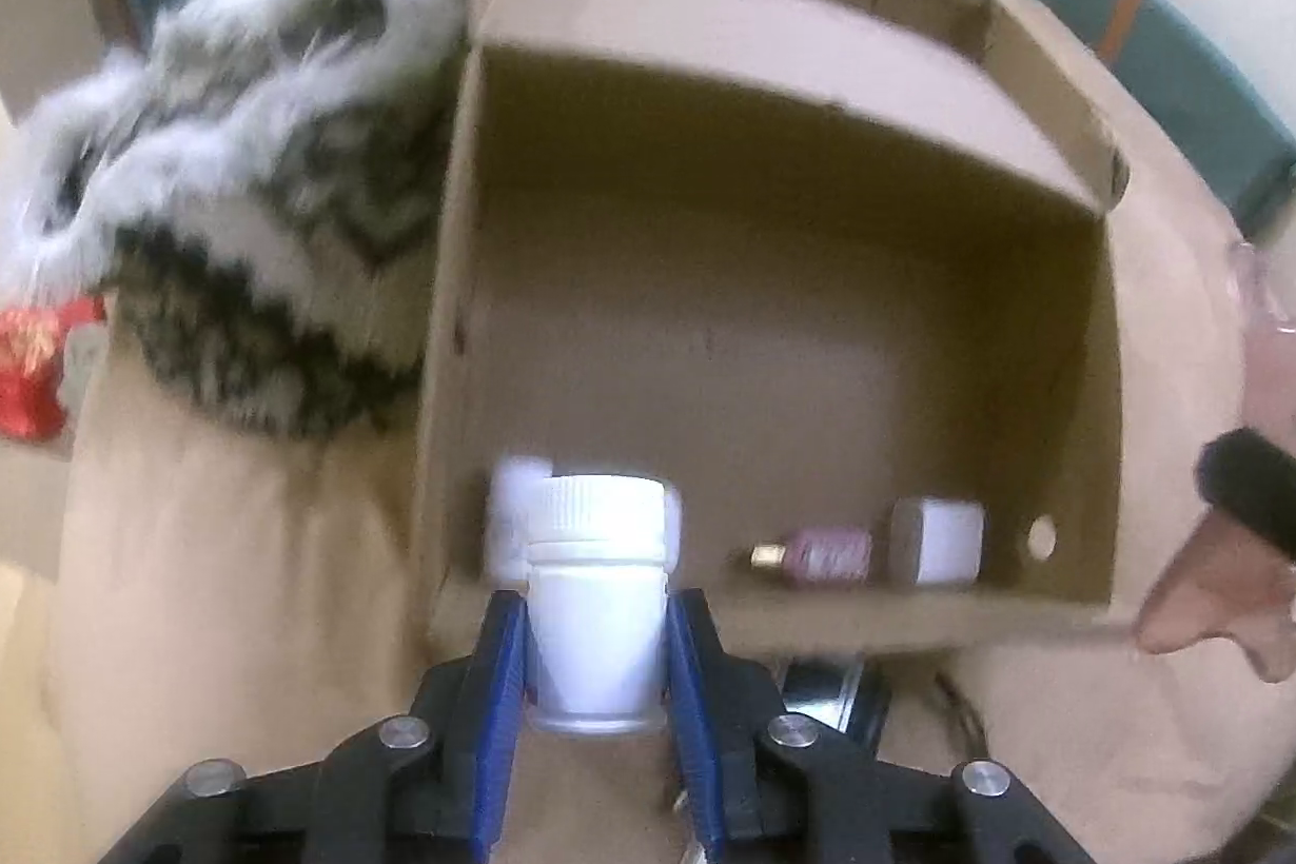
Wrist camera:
Input: I'd like the real length of the white pill bottle, please. Tell me briefly.
Output: around 4.6 centimeters
Input: From the camera's point of view, which is nearer: the cardboard box seen at <774, 217> or the white pill bottle? Answer in a sentence.
Output: It's the white pill bottle.
Input: Tell me the width of the white pill bottle in the real world. Tell me briefly.
Output: About 2.5 centimeters, judging by the image.
Input: dist the cardboard box seen at <774, 217> to the white pill bottle seen at <600, 546>? Tell me briefly.
Output: Close to 24.1 centimeters.
